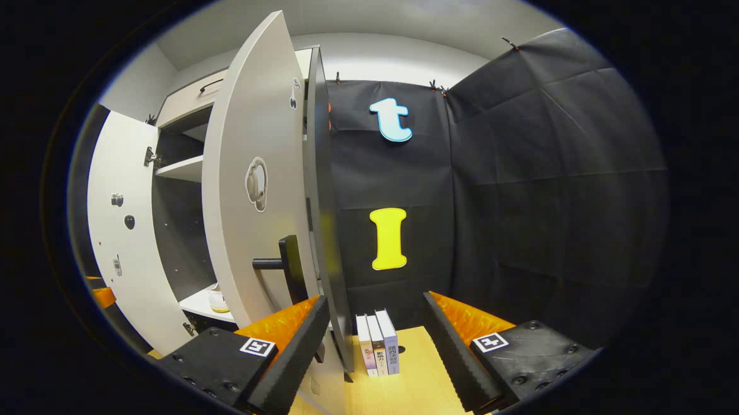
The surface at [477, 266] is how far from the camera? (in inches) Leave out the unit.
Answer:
31.1
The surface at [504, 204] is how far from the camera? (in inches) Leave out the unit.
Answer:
25.9
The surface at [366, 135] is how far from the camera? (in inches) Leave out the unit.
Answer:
34.6
